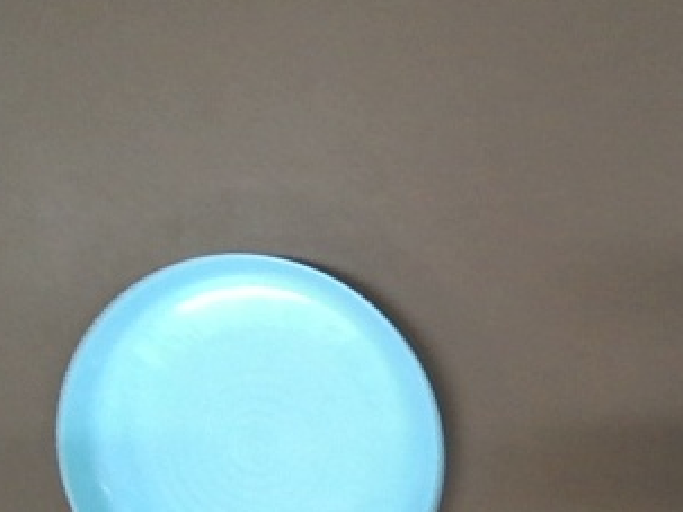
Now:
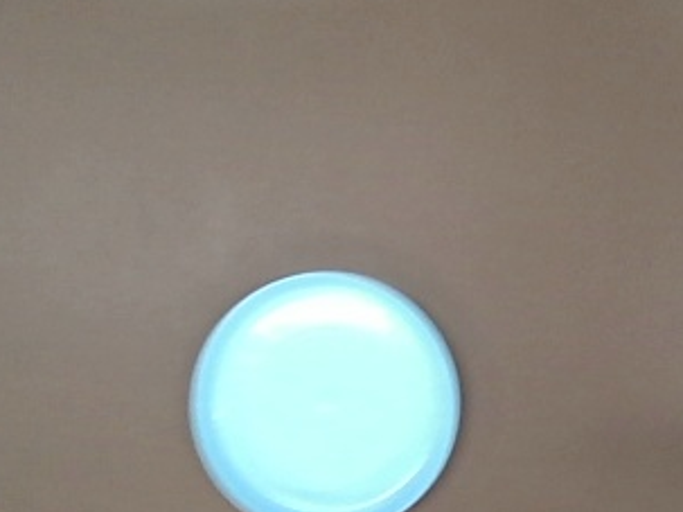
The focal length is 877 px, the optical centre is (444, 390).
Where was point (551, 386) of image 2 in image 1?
[577, 362]
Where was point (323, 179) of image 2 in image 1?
[184, 112]
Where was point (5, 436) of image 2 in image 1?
out of view
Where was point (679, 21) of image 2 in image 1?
out of view
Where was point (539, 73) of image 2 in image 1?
out of view
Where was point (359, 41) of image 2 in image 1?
out of view
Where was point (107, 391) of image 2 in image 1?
out of view
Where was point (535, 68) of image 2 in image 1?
out of view
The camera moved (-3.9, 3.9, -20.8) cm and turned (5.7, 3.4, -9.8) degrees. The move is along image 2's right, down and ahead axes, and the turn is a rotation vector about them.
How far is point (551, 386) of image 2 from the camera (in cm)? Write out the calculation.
In image 1: (577, 362)
Lens distortion: small
Corrected for the turn = (577, 362) rotated by (-5.7, -3.4, 9.8) degrees = (520, 467)
Parallax in y = 467 - 386 = 81 px
Pixels from centre = 467 - 390 = 77 px
Depth = (focal length × move down - pixels from centre × move ahead) / parallax = (877 × 3.9 - 77 × (-20.8)) / 81 = (3420.3 - (-1601.6)) / 81 = 5021.9 / 81 = 62.0 cm
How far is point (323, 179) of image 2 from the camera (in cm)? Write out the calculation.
In image 1: (184, 112)
Lens distortion: small
Corrected for the turn = (184, 112) rotated by (-5.7, -3.4, 9.8) degrees = (179, 157)
Parallax in x = 179 - 323 = -144 px
Pixels from centre = 179 - 444 = -265 px
Depth = (focal length × move right - pixels from centre × move ahead) / parallax = (877 × (-3.9) - (-265) × (-20.8)) / (-144) = (-3420.3 - 5512) / (-144) = -8932.3 / (-144) = 62.0 cm
